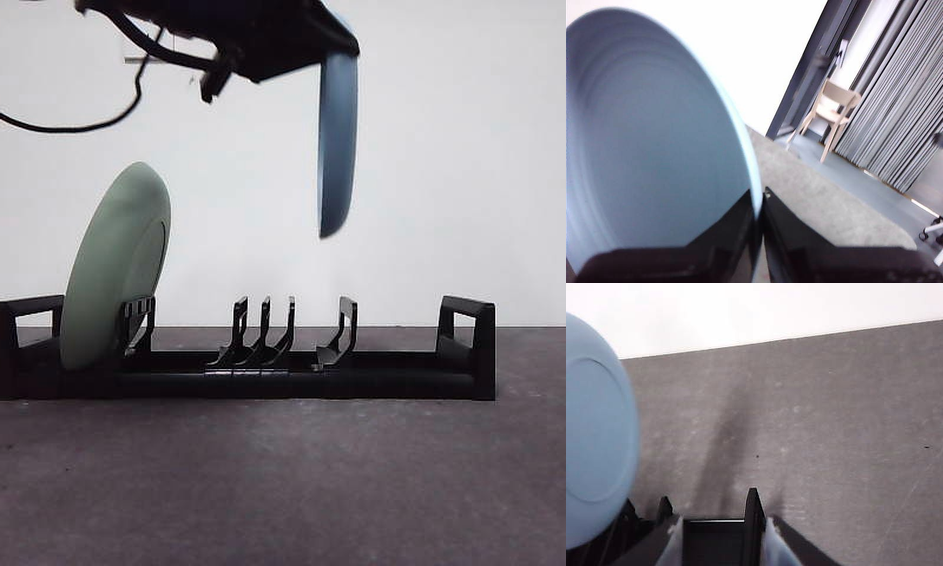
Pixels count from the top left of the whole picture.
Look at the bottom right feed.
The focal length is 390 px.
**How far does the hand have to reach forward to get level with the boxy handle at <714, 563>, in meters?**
0.273 meters

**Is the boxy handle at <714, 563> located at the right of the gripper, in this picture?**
nope

